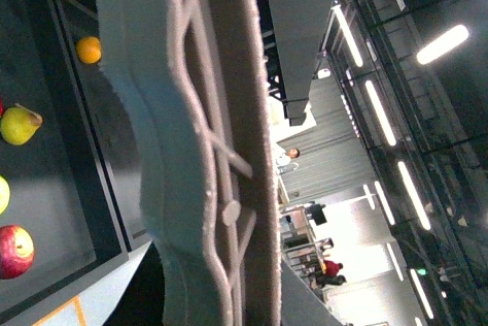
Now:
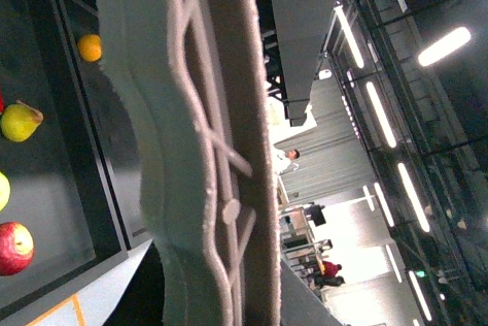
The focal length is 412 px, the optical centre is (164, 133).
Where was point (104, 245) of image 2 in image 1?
[104, 247]
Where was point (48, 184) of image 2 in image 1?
[48, 187]
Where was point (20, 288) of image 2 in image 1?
[20, 291]
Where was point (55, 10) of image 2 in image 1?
[53, 13]
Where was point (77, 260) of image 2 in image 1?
[78, 263]
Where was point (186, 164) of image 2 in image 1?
moved
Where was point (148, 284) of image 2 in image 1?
on the gripper
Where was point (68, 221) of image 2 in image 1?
[68, 223]
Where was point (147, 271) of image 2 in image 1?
on the gripper
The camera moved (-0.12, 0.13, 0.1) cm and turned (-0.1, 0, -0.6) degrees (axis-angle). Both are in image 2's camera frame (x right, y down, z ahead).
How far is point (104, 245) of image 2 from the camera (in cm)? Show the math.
Same point in image 1: (104, 247)
Lens distortion: small
Without the rotation = (104, 247) rotated by (0.1, 0, 0.6) degrees = (103, 246)
Disparity in x = 103 - 104 = -1 px, too small to triangulate
Depth: about 93.3 cm
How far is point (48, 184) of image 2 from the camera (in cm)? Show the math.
Same point in image 1: (48, 187)
Lens distortion: small
Without the rotation = (48, 187) rotated by (0.1, 0, 0.6) degrees = (47, 185)
Disparity in x = 47 - 48 = -1 px, too small to triangulate
Depth: about 86.0 cm
